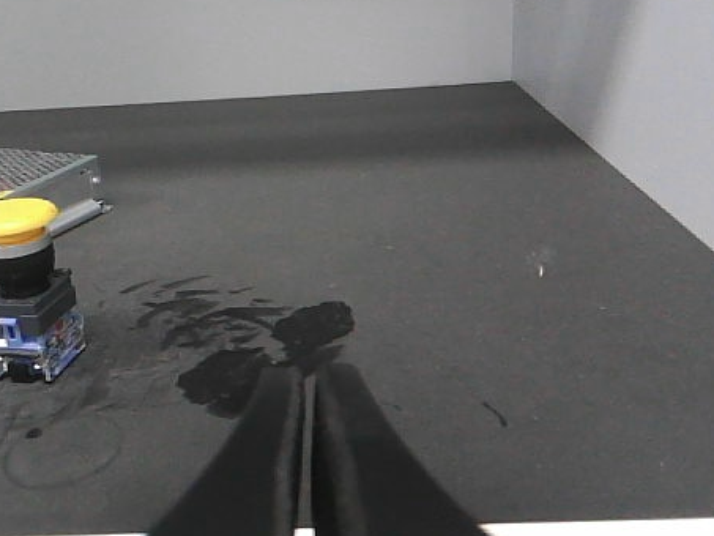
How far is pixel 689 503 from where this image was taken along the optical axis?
0.267 meters

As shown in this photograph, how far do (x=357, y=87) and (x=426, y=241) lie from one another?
480 millimetres

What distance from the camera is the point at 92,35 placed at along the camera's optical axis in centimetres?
87.8

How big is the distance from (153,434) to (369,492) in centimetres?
24.3

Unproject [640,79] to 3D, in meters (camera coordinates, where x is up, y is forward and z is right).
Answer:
(0.126, 0.531, 0.188)

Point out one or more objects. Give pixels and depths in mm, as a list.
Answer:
- grey wall (684, 81): 468 mm

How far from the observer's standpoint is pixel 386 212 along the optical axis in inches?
20.74

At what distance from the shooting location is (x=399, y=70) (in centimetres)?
90.7

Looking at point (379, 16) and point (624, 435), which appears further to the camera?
point (379, 16)

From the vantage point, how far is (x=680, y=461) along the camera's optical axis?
0.936ft

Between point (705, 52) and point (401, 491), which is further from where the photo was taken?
point (705, 52)

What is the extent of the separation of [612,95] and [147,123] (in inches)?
18.39

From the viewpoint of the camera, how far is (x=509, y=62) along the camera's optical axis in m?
0.908

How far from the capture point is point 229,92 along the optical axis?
91.1 cm

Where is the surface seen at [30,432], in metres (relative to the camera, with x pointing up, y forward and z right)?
(-0.066, 0.313, -0.131)

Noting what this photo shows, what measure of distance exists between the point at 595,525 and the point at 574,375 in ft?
0.369

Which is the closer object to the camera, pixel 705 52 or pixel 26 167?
pixel 705 52

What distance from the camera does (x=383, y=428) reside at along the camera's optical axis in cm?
9.9
